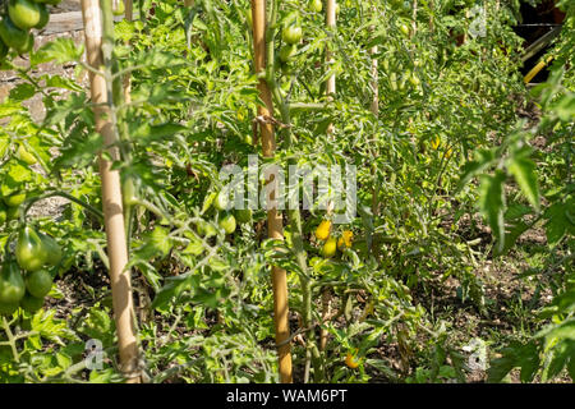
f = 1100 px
Q1. For my depth test, please say which of the unripe tomato fruit near <31, 249> and the cluster of tomatoes near <222, 215> is the farther object.
A1. Of the unripe tomato fruit near <31, 249> and the cluster of tomatoes near <222, 215>, the one farther from the camera is the cluster of tomatoes.

Q2. What's the depth to the surface at <59, 329>, in centimetres?
A2. From where the picture was taken, the surface at <59, 329> is about 143 cm away.

Q3. Camera-to-surface at <340, 184> range, in centimetres?
A3. The depth of the surface at <340, 184> is 151 cm.

Q4. Estimate the camera's range to the surface at <571, 203>. Give it in centimetres.
A4. From the lens, the surface at <571, 203> is about 133 cm away.

